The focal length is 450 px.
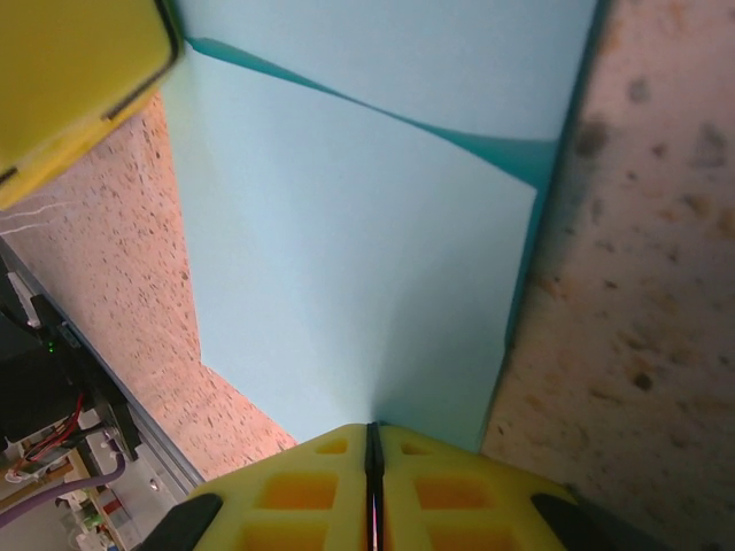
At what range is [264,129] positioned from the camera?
8.1 centimetres

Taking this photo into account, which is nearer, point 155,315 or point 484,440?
point 484,440

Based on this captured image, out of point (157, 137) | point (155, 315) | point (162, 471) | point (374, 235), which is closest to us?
point (374, 235)

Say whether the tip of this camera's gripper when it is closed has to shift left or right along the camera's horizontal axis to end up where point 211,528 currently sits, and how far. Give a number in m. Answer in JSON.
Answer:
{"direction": "left", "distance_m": 0.021}

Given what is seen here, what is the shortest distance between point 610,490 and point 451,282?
3.5cm

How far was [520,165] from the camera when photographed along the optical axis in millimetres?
51

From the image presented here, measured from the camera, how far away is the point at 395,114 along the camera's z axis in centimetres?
6.0

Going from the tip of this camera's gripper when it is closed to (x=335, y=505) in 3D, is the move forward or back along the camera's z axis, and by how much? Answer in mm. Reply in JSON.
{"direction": "back", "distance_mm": 34}

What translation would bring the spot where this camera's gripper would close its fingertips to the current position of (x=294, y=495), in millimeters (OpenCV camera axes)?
(-13, -1, -23)

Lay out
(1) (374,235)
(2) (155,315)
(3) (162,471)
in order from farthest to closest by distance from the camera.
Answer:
(3) (162,471), (2) (155,315), (1) (374,235)

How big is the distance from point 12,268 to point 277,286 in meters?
0.61

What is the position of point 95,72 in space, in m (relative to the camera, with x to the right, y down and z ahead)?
(-0.046, -0.035, 0.075)

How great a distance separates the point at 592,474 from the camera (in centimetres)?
6.0

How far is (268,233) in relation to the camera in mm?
94

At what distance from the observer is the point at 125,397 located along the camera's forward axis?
31.6 centimetres

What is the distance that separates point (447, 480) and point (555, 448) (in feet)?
0.06

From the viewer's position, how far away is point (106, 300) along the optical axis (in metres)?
0.23

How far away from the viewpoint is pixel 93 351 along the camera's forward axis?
1.103 ft

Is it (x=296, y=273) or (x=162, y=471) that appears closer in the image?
(x=296, y=273)

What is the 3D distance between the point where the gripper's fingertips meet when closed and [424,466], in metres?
0.03

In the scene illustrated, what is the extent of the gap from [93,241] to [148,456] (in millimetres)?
199

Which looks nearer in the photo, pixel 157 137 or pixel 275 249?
pixel 275 249

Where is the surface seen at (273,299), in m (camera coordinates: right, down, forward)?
(-0.022, 0.004, 0.103)

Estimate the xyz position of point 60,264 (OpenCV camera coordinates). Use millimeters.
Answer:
(-205, -10, 296)

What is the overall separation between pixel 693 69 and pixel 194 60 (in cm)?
8.4

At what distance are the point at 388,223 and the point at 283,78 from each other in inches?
1.17

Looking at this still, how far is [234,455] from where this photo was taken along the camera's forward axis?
0.17 m
